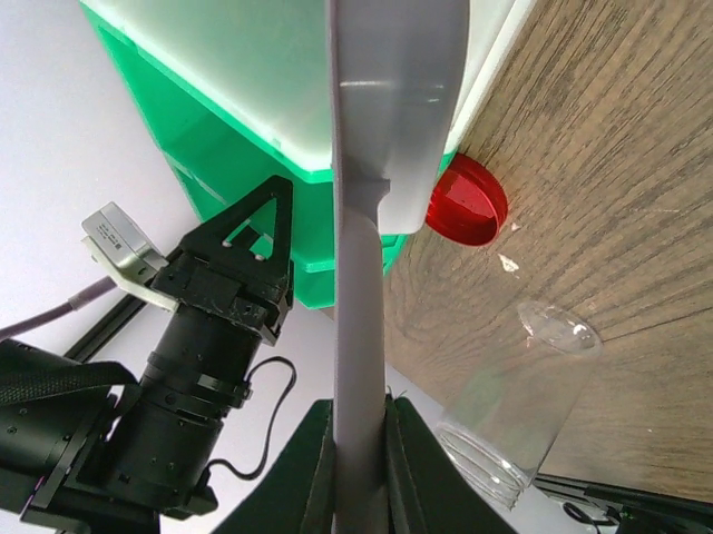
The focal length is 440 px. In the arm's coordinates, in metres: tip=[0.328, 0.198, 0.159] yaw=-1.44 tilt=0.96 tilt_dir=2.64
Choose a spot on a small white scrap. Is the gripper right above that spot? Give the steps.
Small white scrap: at (508, 266)
Going straight down, the gripper lands at: (651, 55)
Gap right in the picture ≈ 0.005 m, after correcting for the viewing angle (in raw pixels, the point is left of the landing spot)
Gap up in the picture ≈ -0.161 m
Picture right, in the arm's axes = (cos(yaw), sin(yaw)) = (cos(-1.44), sin(-1.44)) = (0.130, -0.991)
Picture up, in the arm's axes = (-sin(yaw), cos(yaw)) = (0.991, 0.130)
Move = gap right × picture right + gap up × picture up = 0.005 × (0.130, -0.991) + (-0.161) × (0.991, 0.130) = (-0.159, -0.026) m
Target = tip + move = (0.328, 0.198) + (-0.159, -0.026) = (0.169, 0.172) m
Distance to move = √((-0.159)² + (-0.026)²) = 0.161 m
Lined up (within 0.02 m)? 0.161 ≥ 0.02, so no
